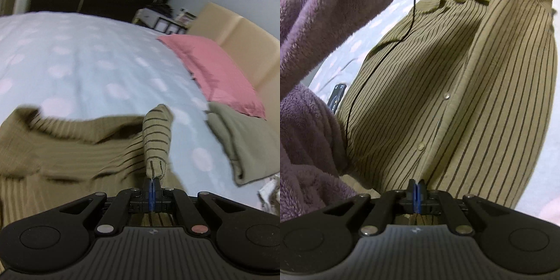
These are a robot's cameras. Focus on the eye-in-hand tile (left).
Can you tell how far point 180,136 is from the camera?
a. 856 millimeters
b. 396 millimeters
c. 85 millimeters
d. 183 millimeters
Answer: b. 396 millimeters
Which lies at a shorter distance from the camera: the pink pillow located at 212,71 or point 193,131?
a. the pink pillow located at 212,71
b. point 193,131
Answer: b. point 193,131
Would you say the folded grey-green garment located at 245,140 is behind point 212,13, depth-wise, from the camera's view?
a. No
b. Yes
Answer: a. No
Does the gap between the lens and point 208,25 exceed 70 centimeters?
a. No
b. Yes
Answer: b. Yes
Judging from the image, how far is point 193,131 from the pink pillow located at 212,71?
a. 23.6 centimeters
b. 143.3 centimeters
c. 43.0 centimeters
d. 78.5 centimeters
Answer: c. 43.0 centimeters
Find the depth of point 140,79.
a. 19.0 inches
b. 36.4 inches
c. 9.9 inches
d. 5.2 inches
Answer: a. 19.0 inches
